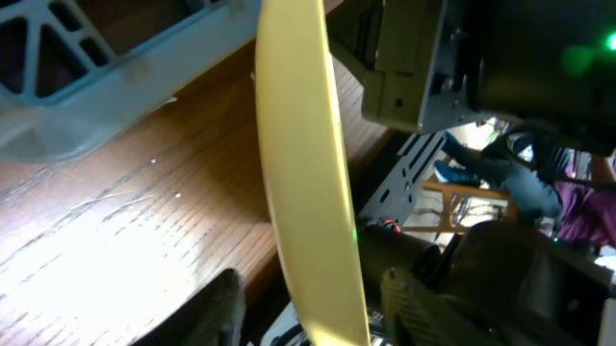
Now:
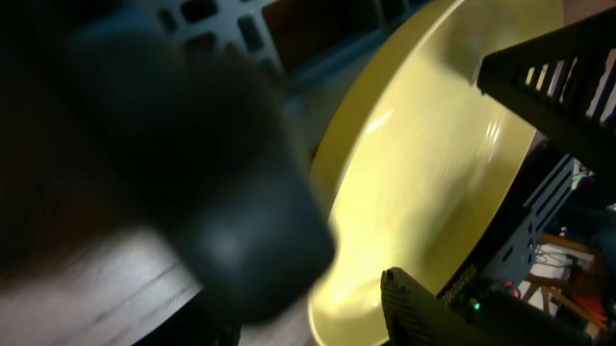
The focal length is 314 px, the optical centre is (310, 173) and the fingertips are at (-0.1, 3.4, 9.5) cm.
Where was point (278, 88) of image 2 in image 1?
[106, 64]
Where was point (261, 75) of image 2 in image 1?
[85, 52]
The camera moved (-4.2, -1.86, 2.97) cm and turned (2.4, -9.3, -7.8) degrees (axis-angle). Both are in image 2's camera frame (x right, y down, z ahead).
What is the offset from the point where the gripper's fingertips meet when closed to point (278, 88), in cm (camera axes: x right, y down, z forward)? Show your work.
In image 1: (106, 64)
Lens distortion: small
Without the rotation = (106, 64) rotated by (-2.4, 9.3, 7.8) degrees = (188, 66)
Parallax in x = 188 − 278 = -90 px
Pixels from centre = 188 − 310 = -122 px
Depth = (focal length × move right − pixels from centre × move ahead) ÷ parallax = (314 × (-4.2) − (-122) × 2.97) ÷ (-90) = (-1318.8 − (-362.34)) ÷ (-90) = -956.46 ÷ (-90) = 10.6 cm
Right of the camera = (x − centre x) × depth ÷ focal length = (278 − 310) × 10.6 ÷ 314 = -1.1 cm
Down from the camera = (y − centre y) × depth ÷ focal length = (88 − 173) × 10.6 ÷ 314 = -2.9 cm
From the fingertips = (right, down, depth) − fingertips = (-1.1, -2.9, 10.6) − (-0.1, 3.4, 9.5) = (-1.0, -6.3, 1.1) cm
Between the fingers? no
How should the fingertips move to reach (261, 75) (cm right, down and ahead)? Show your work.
In image 1: (85, 52)
Lens distortion: small
Without the rotation = (85, 52) rotated by (-2.4, 9.3, 7.8) degrees = (172, 54)
Parallax in x = 172 − 261 = -89 px
Pixels from centre = 172 − 310 = -138 px
Depth = (focal length × move right − pixels from centre × move ahead) ÷ parallax = (314 × (-4.2) − (-138) × 2.97) ÷ (-89) = (-1318.8 − (-409.86)) ÷ (-89) = -908.94 ÷ (-89) = 10.2 cm
Right of the camera = (x − centre x) × depth ÷ focal length = (261 − 310) × 10.2 ÷ 314 = -1.6 cm
Down from the camera = (y − centre y) × depth ÷ focal length = (75 − 173) × 10.2 ÷ 314 = -3.2 cm
From the fingertips = (right, down, depth) − fingertips = (-1.6, -3.2, 10.2) − (-0.1, 3.4, 9.5) = (-1.5, -6.6, 0.7) cm
Between the fingers? no
